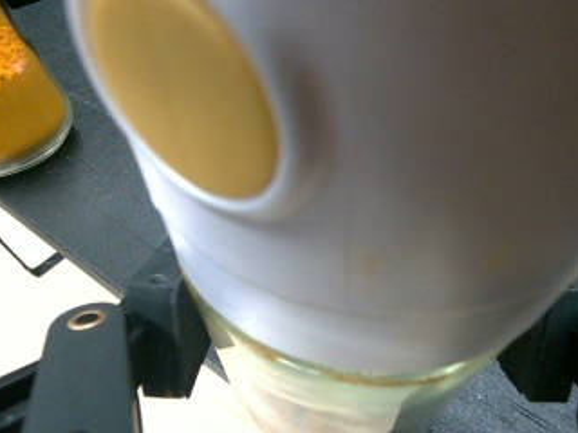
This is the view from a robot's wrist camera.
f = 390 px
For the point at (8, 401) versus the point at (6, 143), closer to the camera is the point at (8, 401).
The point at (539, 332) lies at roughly 7 centimeters from the camera.
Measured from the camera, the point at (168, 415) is 33 centimeters away.
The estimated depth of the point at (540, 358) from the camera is 7 centimeters.
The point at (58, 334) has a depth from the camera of 6 centimeters.
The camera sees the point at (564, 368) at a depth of 7 centimeters.
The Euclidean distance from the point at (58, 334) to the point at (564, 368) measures 9 centimeters.
